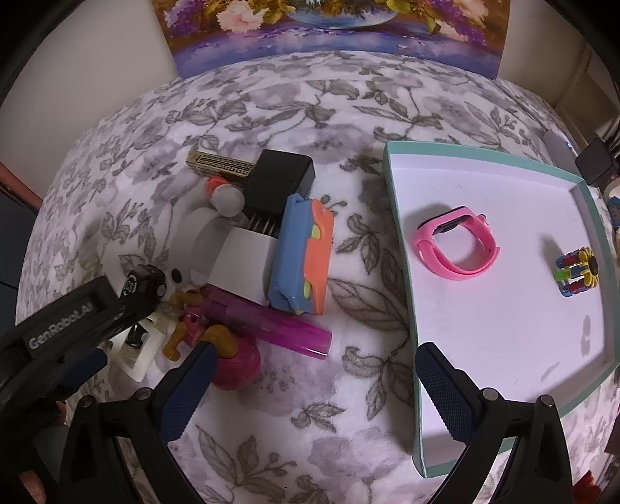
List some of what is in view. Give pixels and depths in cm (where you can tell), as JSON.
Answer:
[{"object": "toy", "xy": [577, 271]}, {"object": "watch", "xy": [457, 248], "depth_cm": 15.5}, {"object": "tray", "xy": [399, 216]}, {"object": "pale wall", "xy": [97, 78]}]

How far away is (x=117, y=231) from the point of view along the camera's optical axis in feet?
0.663

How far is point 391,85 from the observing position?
0.712 ft

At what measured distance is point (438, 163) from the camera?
0.170m

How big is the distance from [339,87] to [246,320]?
267 millimetres

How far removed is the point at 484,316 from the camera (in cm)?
13.9

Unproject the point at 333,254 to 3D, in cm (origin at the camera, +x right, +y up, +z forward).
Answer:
(1.3, 1.3, 16.8)

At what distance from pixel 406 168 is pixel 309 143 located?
9.1 centimetres

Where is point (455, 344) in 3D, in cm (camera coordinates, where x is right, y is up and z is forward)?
(9.7, -4.9, 13.8)

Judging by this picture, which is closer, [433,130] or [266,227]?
[266,227]

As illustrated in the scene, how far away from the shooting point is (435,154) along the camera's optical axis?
0.161m

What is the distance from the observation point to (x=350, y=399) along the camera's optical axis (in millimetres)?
140

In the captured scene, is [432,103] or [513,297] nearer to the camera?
[513,297]

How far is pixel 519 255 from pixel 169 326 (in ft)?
0.982

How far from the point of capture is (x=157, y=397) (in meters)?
0.060

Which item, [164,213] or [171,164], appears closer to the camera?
[164,213]

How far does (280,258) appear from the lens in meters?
0.131

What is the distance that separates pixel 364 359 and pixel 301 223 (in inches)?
3.75
